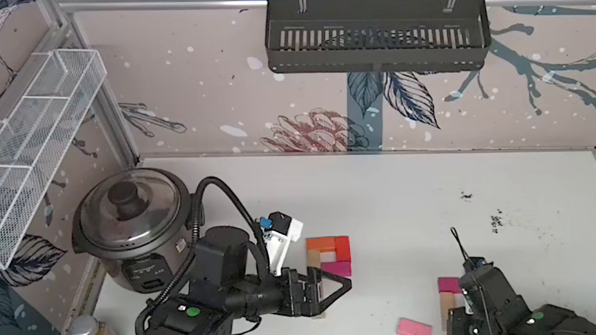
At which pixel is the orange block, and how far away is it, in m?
(321, 244), 1.058 m
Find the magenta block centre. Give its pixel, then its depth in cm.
(344, 269), 101.5 cm
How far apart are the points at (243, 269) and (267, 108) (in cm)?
61.5
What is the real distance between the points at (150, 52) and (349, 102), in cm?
44.6
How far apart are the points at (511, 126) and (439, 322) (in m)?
0.546
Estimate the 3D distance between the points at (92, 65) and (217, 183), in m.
0.417
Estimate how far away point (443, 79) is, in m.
1.133
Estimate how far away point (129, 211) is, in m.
0.886
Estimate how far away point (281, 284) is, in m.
0.705
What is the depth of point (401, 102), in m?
1.183
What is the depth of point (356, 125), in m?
1.231
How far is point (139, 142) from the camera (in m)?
1.257
